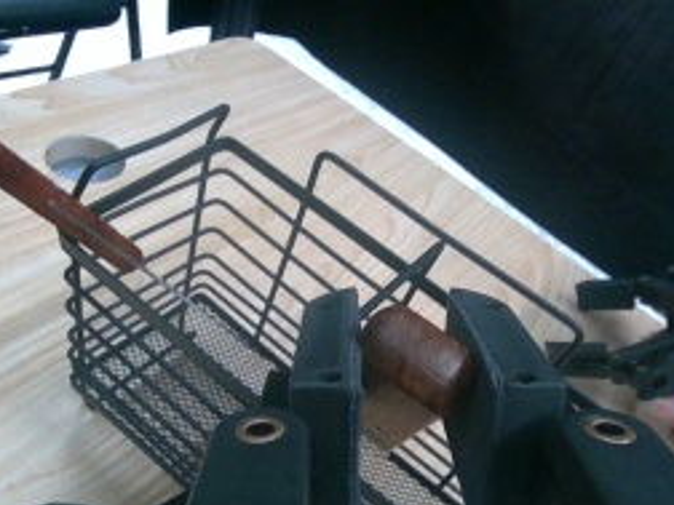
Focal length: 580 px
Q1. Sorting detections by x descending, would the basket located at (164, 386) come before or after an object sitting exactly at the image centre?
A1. after

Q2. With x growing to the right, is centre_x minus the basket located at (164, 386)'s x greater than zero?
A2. yes

